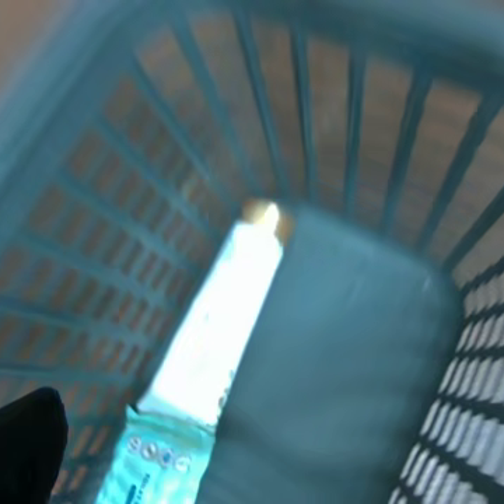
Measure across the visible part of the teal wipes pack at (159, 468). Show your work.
True size ≈ 7.8 cm
Opposite edges: (115, 453), (198, 481)
Apparent size = √((198 - 115)² + (481 - 453)²) = 88 px
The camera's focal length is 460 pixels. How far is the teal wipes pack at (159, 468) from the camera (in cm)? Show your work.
Distance = focal length · true size / apparent size = 460 · 7.8 / 88 = 40.8 cm
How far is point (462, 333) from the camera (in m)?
0.381
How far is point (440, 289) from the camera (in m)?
0.419
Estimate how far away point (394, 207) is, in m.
0.366
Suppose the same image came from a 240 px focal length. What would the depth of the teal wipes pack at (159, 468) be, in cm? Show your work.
Distance = focal length · true size / apparent size = 240 · 7.8 / 88 = 21.3 cm
